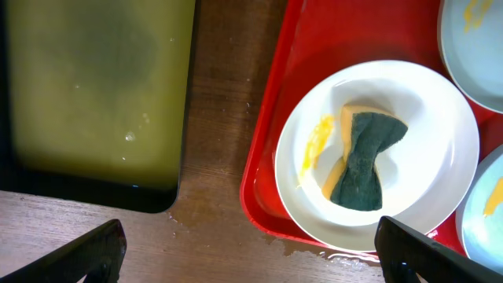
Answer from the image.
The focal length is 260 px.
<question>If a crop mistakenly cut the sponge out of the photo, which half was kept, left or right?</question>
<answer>left</answer>
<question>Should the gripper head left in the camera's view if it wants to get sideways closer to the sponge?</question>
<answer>no</answer>
